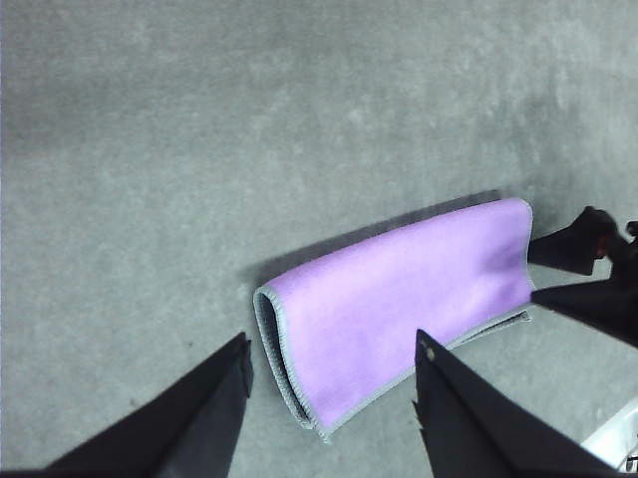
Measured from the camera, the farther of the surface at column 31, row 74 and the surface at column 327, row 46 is the surface at column 327, row 46.
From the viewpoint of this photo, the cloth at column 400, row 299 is 34.1 centimeters away.
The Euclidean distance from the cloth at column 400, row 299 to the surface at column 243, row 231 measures 13.0 centimeters.
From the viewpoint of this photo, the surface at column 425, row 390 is 11.0 centimeters away.
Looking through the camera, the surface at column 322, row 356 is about 30.1 centimeters away.
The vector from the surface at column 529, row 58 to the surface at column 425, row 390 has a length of 40.9 centimeters.
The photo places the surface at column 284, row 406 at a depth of 31.0 centimeters.
